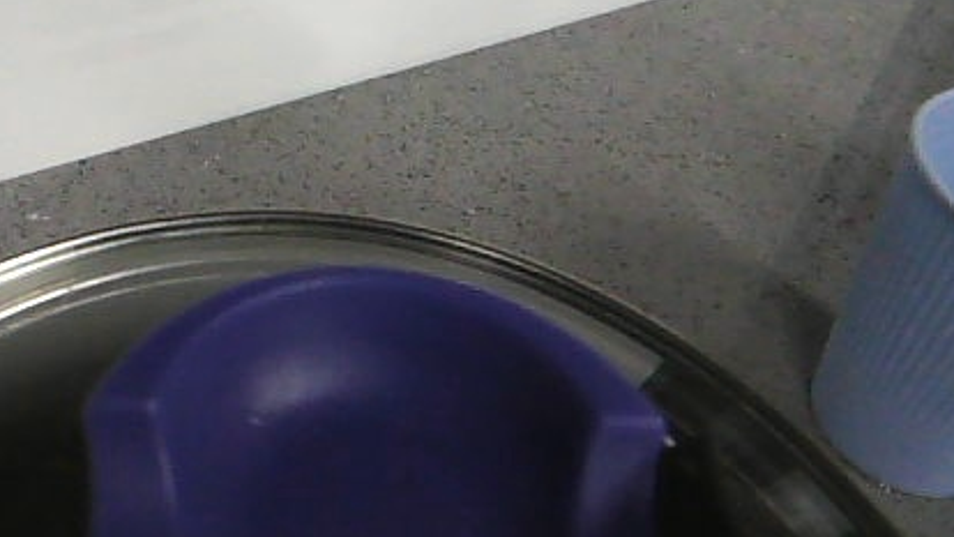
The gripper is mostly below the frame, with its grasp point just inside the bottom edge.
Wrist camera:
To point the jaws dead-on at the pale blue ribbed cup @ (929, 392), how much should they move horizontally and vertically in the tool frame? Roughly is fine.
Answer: 0.17 m right; 0.09 m down
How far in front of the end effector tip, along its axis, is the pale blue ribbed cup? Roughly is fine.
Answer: about 0.18 m
